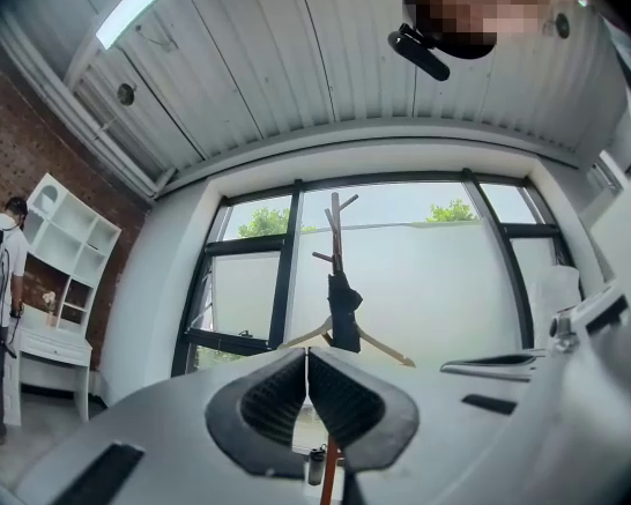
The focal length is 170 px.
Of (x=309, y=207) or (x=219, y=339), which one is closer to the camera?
(x=219, y=339)

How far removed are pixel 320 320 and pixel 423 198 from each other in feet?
4.348

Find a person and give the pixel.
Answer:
(16, 249)

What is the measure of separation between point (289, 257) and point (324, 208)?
0.594 meters

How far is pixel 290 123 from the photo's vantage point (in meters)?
1.376

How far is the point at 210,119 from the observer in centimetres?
125.2

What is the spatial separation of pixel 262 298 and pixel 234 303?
293 mm

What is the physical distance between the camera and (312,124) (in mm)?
1390

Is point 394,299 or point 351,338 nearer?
point 351,338

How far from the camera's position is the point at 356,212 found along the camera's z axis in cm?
144.5

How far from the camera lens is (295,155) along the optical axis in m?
1.419

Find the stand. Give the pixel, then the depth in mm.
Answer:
(336, 220), 636 mm

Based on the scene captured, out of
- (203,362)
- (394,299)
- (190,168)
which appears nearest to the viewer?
(394,299)

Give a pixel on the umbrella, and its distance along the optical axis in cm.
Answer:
(343, 303), 45.5 cm

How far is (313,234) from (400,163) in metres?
0.999

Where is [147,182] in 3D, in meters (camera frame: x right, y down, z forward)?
(-1.853, -0.818, 1.374)

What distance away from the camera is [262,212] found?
1.737 meters

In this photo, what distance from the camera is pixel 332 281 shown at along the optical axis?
496mm

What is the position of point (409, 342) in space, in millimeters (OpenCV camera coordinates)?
(572, 533, 907)

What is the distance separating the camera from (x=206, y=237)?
154.4cm
